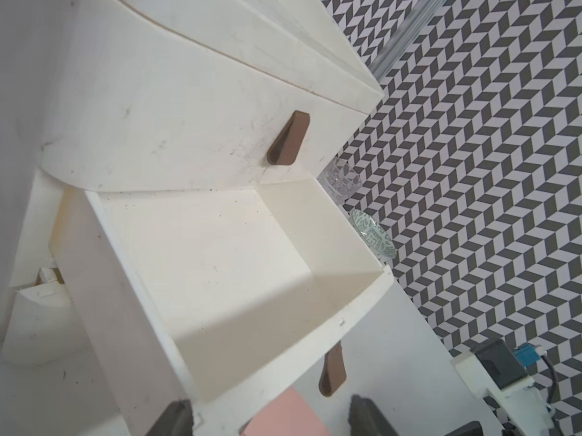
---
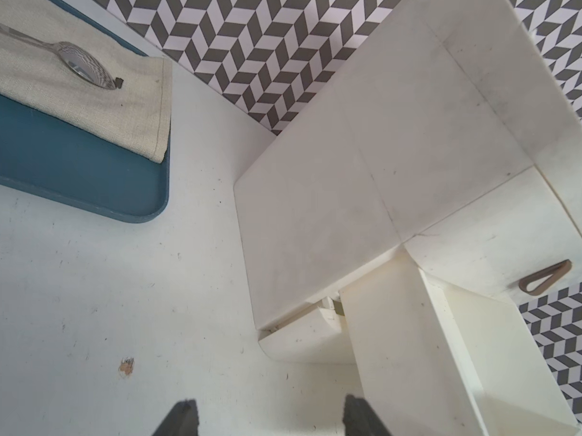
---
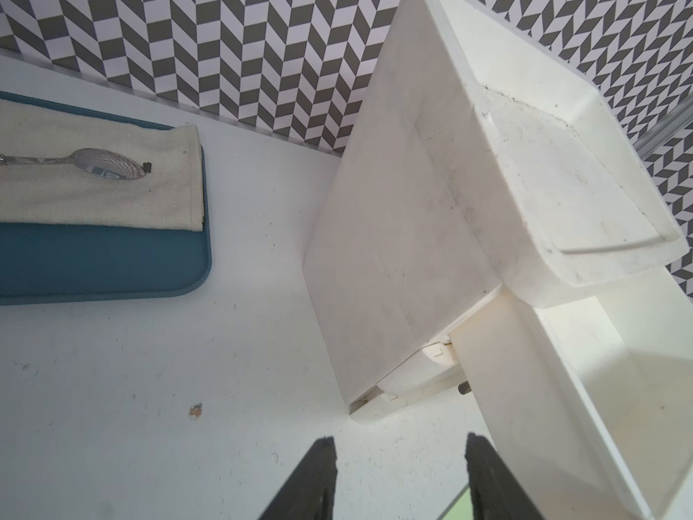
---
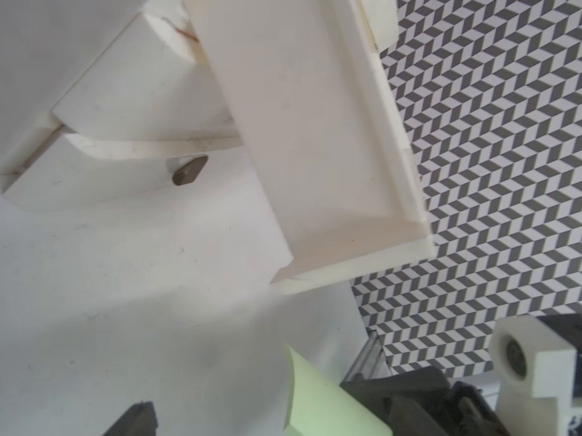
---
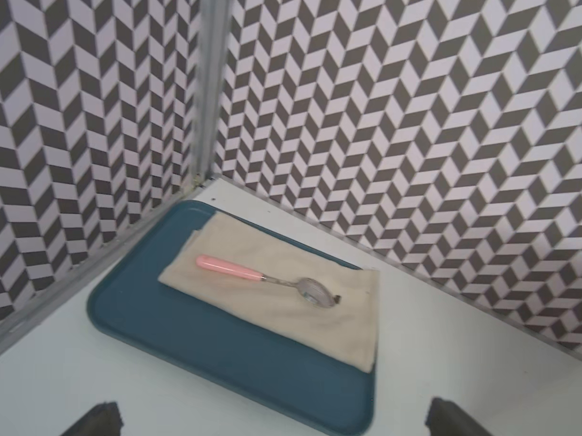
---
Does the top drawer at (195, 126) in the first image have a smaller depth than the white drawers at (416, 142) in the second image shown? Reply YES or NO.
YES
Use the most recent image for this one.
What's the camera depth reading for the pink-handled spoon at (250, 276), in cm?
~42.0 centimetres
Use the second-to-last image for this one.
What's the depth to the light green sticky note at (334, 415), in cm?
~16.6 centimetres
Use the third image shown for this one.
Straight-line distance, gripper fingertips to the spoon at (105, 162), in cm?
~39.6 centimetres
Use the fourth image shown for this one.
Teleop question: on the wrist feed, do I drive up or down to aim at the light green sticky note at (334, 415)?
down
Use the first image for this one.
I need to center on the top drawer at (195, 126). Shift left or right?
left
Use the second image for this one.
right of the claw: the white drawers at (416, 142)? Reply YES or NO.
YES
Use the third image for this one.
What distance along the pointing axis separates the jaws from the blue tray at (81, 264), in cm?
~17.8 centimetres
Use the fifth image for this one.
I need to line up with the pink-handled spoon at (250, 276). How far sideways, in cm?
left: 1.0 centimetres
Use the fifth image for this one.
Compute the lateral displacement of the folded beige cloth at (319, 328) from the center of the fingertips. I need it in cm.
right: 7.3 centimetres
